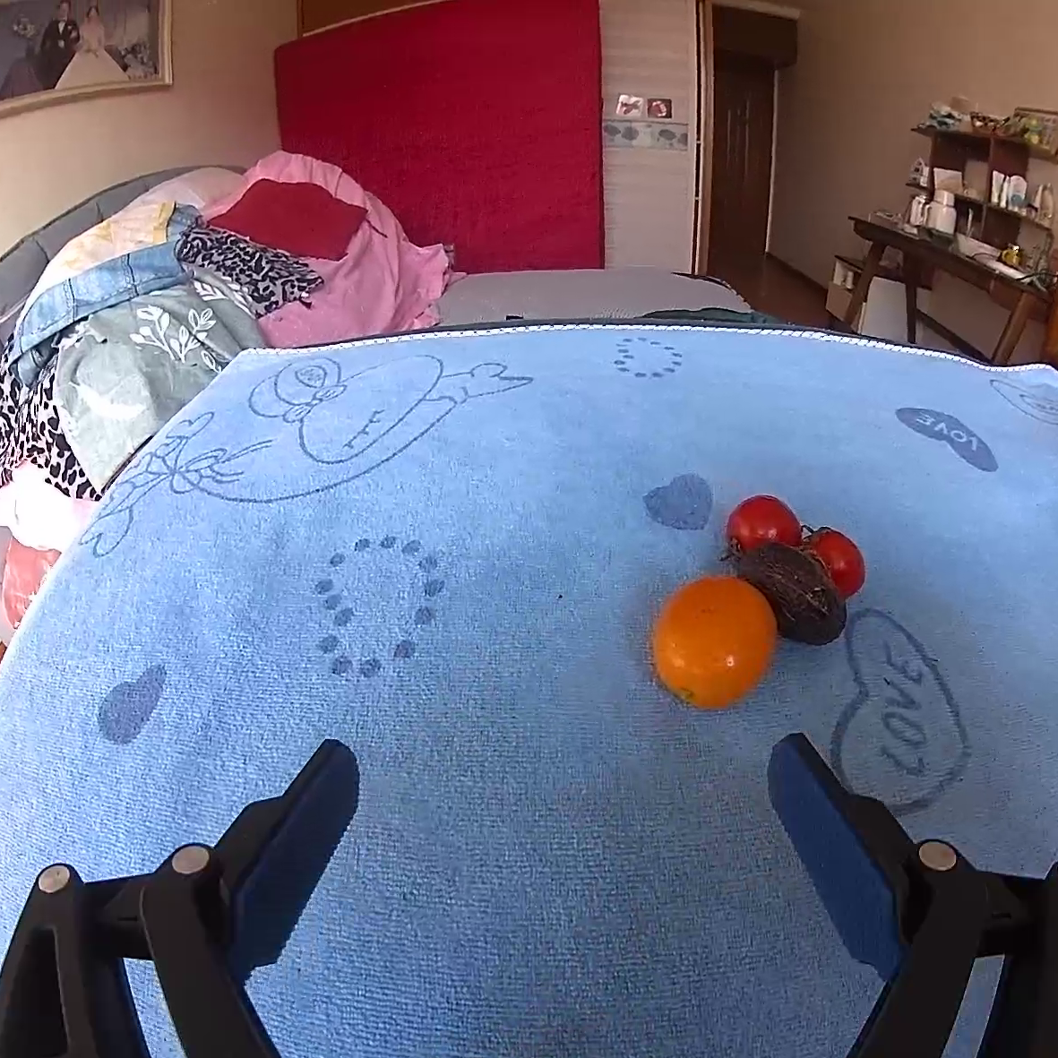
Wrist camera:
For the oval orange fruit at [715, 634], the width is 3.6 centimeters.
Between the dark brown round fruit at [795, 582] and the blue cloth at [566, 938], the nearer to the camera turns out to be the blue cloth.
